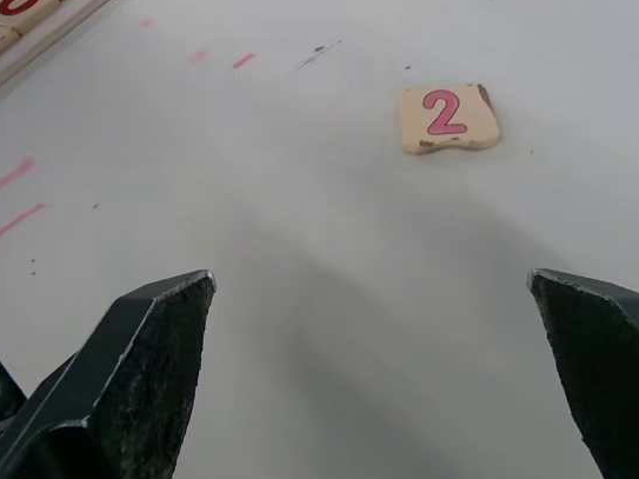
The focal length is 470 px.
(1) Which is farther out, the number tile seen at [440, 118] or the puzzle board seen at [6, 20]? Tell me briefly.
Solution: The puzzle board, I'd say.
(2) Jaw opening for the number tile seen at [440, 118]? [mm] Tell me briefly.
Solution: Maybe 33 mm.
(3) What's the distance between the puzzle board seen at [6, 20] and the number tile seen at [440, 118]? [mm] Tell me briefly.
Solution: About 192 mm, straight-line.
